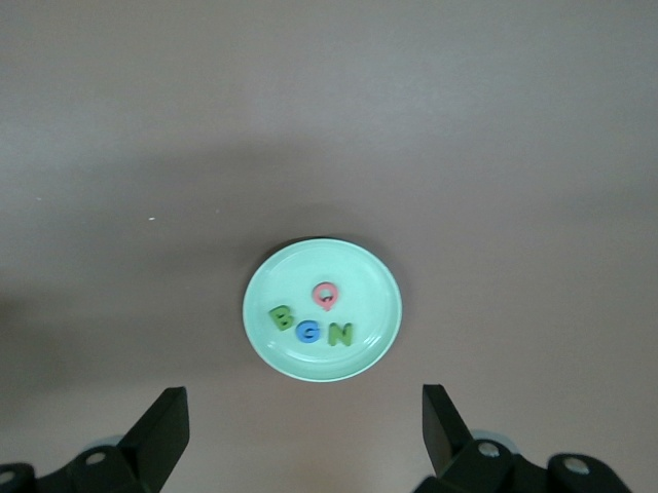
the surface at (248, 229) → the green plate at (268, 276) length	6 cm.
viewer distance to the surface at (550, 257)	52 cm.
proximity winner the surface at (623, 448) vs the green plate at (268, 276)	The green plate at (268, 276).
